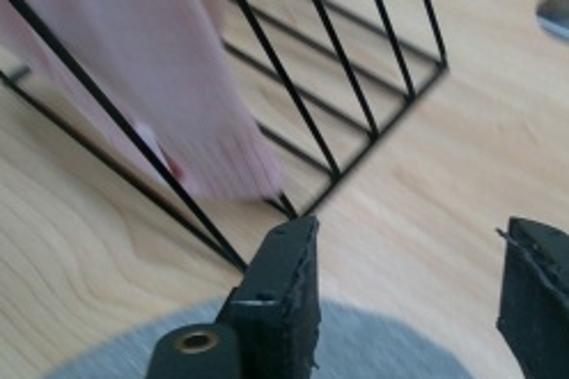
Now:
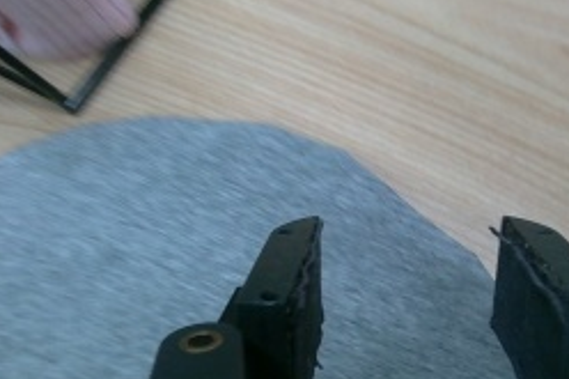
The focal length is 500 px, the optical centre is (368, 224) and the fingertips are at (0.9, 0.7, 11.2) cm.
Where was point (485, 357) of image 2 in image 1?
out of view
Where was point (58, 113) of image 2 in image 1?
[236, 275]
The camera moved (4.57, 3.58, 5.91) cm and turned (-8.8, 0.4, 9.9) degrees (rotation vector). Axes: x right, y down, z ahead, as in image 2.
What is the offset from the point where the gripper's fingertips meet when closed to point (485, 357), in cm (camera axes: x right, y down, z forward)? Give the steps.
Same point in image 1: out of view, so can't triangulate
Depth ≈ 12.4 cm
Right of the camera = (x - centre x) * depth / focal length = (485 - 368) * 12.4 / 500 = 2.9 cm
Down from the camera = (y - centre y) * depth / focal length = (357 - 224) * 12.4 / 500 = 3.3 cm
Offset = (right, down, depth) - fingertips = (2.9, 3.3, 12.4) - (0.9, 0.7, 11.2) = (2.0, 2.6, 1.2) cm
If I closed now, would that point be between the fingertips? no
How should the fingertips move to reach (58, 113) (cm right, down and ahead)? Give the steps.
Same point in image 1: (236, 275)
Lens distortion: small
Corrected for the turn = (236, 275) rotated by (8.8, -0.4, -9.9) degrees = (237, 221)
Shift in x = 237 - 58 = 179 px
Pixels from centre = 237 - 368 = -131 px
Depth = (focal length * move right - pixels from centre * move ahead) / shift = (500 * 4.57 - (-131) * 5.91) / 179 = (2285 - (-774.21)) / 179 = 3059.21 / 179 = 17.1 cm
Right of the camera = (x - centre x) * depth / focal length = (58 - 368) * 17.1 / 500 = -10.6 cm
Down from the camera = (y - centre y) * depth / focal length = (113 - 224) * 17.1 / 500 = -3.8 cm
Offset = (right, down, depth) - fingertips = (-10.6, -3.8, 17.1) - (0.9, 0.7, 11.2) = (-11.5, -4.5, 5.9) cm
If I closed now, would that point be between the fingertips? no
